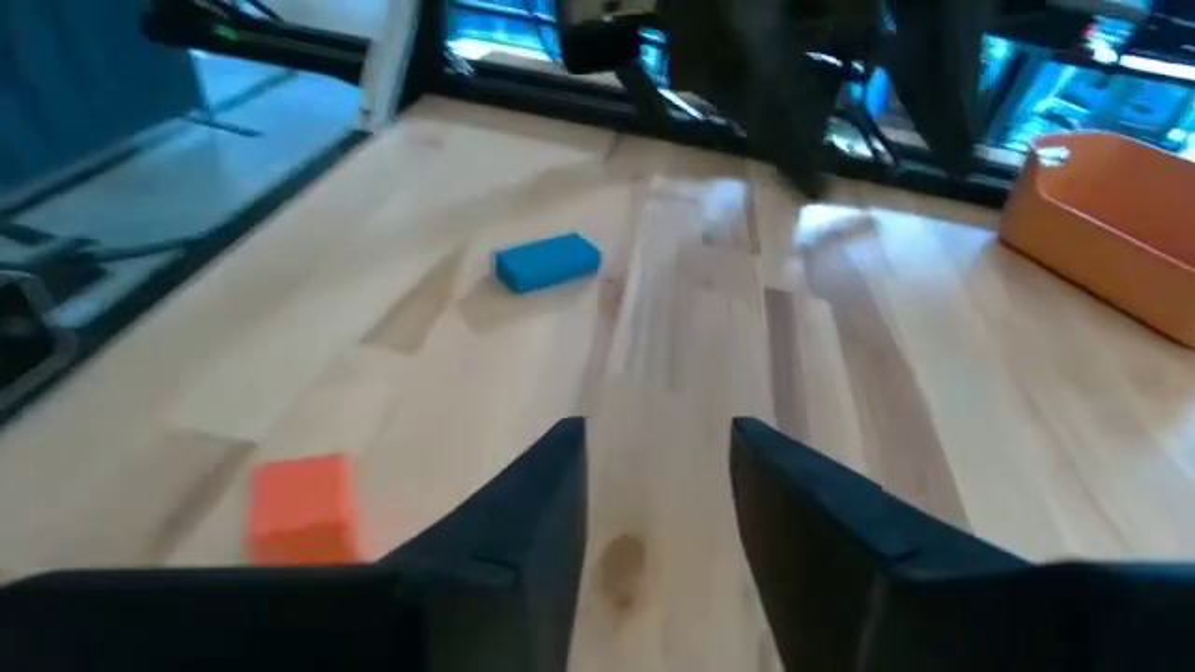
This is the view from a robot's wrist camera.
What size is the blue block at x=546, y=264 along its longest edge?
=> Approx. 6cm
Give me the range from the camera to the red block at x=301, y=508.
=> Approx. 20cm
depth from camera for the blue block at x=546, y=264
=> Approx. 36cm
